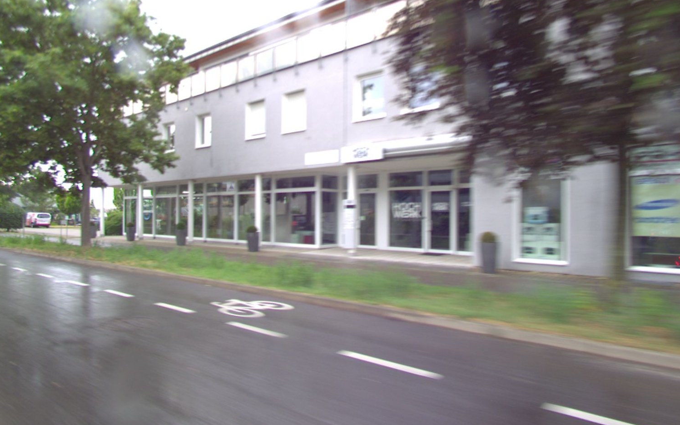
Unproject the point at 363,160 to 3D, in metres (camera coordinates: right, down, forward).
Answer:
(0.73, -1.63, 14.49)

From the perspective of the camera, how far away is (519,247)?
11941mm

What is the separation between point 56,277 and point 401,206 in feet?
36.4

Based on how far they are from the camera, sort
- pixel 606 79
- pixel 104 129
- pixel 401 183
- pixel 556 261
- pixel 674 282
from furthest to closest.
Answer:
pixel 401 183 → pixel 104 129 → pixel 556 261 → pixel 674 282 → pixel 606 79

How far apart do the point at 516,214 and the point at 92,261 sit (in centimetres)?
1264

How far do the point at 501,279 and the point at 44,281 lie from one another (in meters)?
10.8

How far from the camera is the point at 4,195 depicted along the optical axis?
27.3 m

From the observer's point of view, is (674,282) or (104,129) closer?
(674,282)

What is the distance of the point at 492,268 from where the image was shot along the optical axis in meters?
11.2

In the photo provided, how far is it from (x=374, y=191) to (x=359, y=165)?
532cm

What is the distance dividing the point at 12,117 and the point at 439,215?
13.3 m

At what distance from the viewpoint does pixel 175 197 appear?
86.1 feet

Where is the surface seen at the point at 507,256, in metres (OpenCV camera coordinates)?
(4.35, 1.11, 11.99)

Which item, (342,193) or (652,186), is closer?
(652,186)

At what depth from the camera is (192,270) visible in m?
11.0

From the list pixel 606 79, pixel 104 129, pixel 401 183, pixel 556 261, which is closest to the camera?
pixel 606 79

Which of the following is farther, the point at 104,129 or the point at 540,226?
the point at 104,129

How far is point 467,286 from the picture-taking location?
989 cm

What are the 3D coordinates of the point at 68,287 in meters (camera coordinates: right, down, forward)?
(-5.90, 1.58, 9.68)

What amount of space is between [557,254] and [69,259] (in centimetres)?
1462

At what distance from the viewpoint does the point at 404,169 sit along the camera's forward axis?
15976mm

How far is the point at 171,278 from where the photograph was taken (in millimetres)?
10058

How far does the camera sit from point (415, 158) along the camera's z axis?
13.7 m
